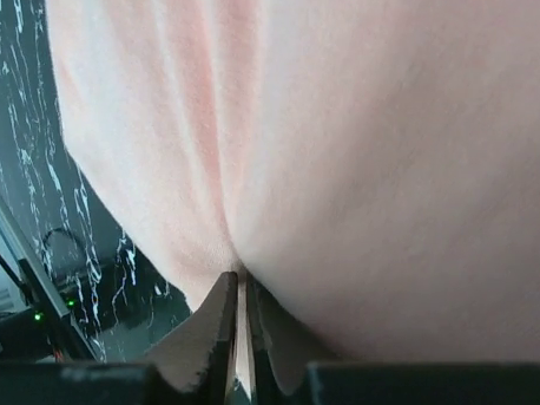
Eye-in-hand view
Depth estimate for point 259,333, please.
It's roughly 9.3 centimeters from the lens.
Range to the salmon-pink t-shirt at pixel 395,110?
Estimated at 9.7 centimeters.
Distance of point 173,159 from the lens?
I'd estimate 15.3 centimeters.
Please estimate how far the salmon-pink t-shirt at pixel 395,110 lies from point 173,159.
About 8.1 centimeters apart.
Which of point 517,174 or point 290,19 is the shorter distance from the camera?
The closer one is point 517,174.
